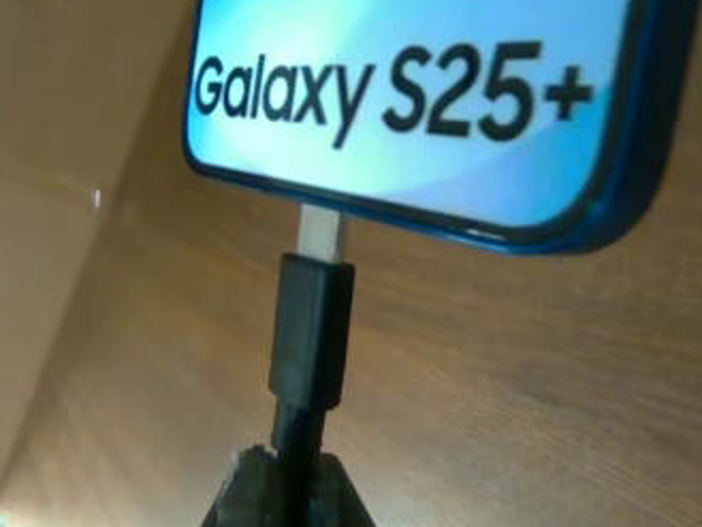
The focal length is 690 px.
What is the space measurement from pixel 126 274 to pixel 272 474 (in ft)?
2.174

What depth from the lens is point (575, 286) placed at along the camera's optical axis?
0.303 m

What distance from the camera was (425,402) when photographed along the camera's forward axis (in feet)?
1.137

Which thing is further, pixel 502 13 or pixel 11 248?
pixel 11 248

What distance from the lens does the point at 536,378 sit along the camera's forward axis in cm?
30.3

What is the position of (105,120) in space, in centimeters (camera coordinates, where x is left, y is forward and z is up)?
(28.4, 77.4, 16.5)

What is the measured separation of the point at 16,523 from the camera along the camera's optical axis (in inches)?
28.93

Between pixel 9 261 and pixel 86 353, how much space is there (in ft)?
0.490

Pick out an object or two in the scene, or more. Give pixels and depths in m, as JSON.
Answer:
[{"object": "charger", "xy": [312, 323], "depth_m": 0.089}]

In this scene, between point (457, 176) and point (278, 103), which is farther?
point (278, 103)

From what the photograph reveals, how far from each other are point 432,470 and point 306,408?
0.848 ft

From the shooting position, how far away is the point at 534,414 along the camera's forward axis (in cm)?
29.9

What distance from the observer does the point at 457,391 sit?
0.333m

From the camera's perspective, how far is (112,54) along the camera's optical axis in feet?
2.477

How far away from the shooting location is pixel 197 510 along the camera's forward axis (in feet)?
1.559

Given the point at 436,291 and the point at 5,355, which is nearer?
the point at 436,291

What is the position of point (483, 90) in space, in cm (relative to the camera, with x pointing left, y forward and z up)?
(-1.2, 6.5, 1.6)

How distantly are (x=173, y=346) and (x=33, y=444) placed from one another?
31.9cm
